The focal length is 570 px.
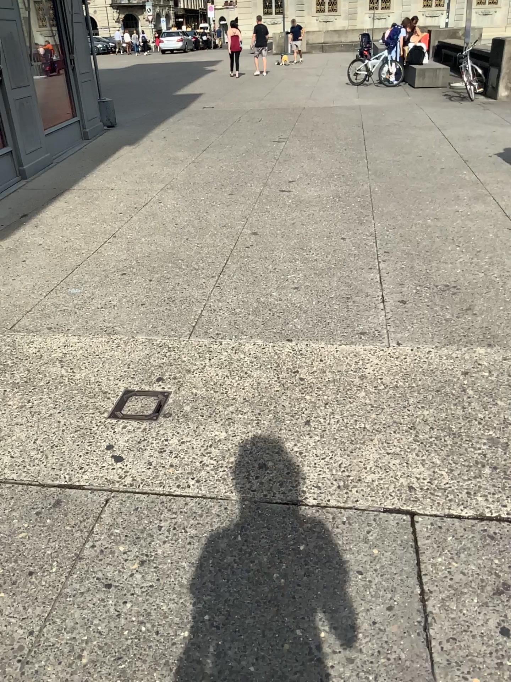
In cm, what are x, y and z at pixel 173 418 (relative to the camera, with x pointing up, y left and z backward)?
(-39, 38, -264)

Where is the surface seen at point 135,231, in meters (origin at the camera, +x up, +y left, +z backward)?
(0.89, 1.04, -4.98)

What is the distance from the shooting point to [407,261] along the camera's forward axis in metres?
4.10

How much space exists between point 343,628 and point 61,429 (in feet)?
5.05

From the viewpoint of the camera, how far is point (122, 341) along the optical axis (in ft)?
10.8

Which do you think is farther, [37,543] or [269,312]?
[269,312]

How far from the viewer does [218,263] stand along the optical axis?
167 inches

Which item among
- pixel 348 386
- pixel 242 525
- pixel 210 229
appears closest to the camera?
pixel 242 525

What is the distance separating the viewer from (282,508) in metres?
2.07

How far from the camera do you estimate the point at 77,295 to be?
3.87m

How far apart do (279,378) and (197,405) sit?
0.45 metres

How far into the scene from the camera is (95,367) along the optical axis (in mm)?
3059

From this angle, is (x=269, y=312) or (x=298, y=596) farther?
(x=269, y=312)

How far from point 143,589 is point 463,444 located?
138cm

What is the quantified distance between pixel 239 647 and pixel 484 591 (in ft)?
2.49

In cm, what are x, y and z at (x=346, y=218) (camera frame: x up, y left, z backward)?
(100, -79, -490)

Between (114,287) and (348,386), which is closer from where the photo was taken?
(348,386)

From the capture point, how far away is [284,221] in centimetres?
492

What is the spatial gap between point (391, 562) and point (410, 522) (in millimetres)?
198

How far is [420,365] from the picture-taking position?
2.92 meters

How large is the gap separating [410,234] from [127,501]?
328cm

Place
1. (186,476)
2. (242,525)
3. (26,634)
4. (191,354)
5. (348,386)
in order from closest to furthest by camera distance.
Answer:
(26,634), (242,525), (186,476), (348,386), (191,354)

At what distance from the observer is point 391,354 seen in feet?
9.94
